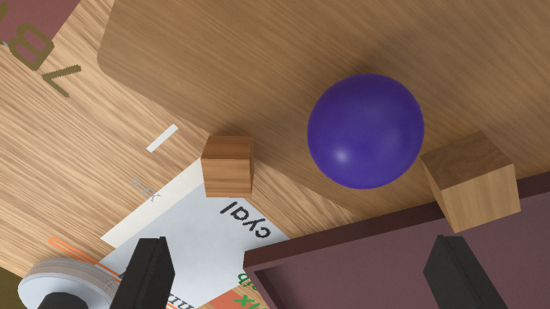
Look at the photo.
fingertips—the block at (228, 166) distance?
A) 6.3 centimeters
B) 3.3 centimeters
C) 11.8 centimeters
C

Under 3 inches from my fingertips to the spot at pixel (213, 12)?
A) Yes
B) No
B

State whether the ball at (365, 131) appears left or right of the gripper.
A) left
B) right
B

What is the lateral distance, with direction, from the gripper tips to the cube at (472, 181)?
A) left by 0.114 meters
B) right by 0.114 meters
B

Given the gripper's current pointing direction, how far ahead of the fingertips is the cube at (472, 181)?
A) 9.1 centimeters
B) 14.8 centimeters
A

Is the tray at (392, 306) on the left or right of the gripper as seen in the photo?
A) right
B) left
A

